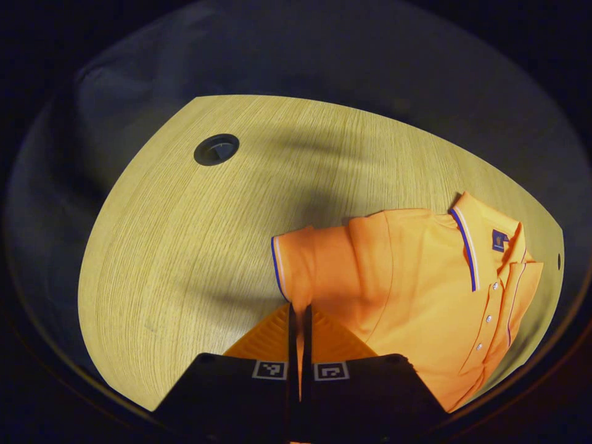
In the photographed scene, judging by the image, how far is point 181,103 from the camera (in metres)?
0.279

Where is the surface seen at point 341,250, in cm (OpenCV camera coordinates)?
(3.7, 2.6, 15.4)

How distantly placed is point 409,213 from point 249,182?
15.7cm

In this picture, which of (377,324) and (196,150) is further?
(196,150)

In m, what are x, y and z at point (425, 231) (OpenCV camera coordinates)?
(0.124, 0.010, 0.159)

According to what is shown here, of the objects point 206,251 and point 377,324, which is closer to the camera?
point 377,324

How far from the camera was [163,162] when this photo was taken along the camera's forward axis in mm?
200

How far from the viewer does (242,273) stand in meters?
0.147

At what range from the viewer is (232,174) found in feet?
0.613

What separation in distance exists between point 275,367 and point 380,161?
0.726 feet

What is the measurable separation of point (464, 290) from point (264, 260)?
0.662 ft

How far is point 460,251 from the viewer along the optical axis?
0.493ft

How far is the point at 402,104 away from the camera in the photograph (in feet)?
0.678

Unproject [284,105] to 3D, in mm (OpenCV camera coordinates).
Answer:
(-18, -192, 238)

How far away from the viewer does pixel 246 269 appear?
0.486ft

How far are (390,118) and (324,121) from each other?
0.120 meters

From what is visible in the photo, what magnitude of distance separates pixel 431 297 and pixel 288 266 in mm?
135

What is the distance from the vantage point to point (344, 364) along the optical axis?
0.203 ft

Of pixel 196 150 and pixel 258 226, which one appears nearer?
pixel 258 226

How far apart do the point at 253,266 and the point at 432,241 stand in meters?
0.166

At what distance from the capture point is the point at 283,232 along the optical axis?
0.161 meters
